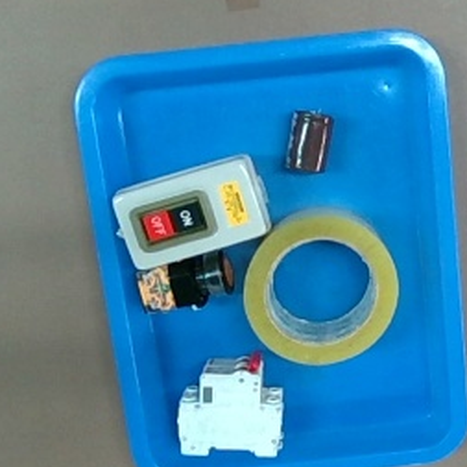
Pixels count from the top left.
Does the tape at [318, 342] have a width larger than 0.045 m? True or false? True.
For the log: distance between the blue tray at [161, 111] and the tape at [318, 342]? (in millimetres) 207
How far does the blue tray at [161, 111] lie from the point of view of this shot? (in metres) 0.531
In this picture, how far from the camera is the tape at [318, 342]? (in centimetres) 52.6
